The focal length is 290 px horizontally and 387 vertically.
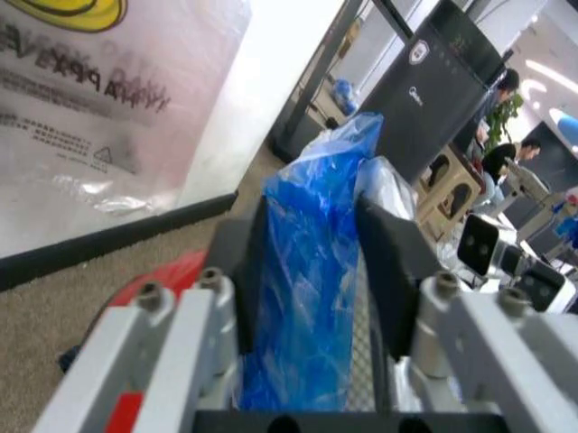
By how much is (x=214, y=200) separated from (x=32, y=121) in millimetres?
466

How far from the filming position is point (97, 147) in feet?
1.003

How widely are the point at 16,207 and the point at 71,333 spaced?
167mm

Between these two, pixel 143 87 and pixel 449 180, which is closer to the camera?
pixel 143 87

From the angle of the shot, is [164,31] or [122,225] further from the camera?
[122,225]

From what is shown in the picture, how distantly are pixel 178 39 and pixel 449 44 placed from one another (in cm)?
59.7

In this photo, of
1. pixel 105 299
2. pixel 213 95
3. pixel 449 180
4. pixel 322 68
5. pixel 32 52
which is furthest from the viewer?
pixel 449 180

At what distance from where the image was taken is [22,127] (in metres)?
0.261

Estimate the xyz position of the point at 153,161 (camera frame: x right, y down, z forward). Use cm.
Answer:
(-15.8, -4.9, 34.4)

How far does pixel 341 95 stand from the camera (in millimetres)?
2477

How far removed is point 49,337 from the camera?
409 mm

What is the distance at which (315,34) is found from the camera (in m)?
0.595

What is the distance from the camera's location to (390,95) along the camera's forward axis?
70.5 cm

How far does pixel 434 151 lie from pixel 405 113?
0.103 metres

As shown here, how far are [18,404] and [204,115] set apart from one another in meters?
0.353

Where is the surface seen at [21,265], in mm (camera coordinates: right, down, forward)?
(-363, 51, 395)

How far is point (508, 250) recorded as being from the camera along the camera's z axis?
278mm

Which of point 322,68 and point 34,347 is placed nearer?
point 34,347

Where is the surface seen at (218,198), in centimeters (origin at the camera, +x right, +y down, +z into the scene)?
(-17.4, -3.5, 73.7)

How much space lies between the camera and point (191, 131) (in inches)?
13.48

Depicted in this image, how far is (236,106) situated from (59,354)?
40.1 centimetres

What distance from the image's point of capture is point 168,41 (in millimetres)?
274

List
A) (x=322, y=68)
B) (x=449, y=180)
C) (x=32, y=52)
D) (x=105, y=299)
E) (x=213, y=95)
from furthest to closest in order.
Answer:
(x=449, y=180), (x=322, y=68), (x=105, y=299), (x=213, y=95), (x=32, y=52)
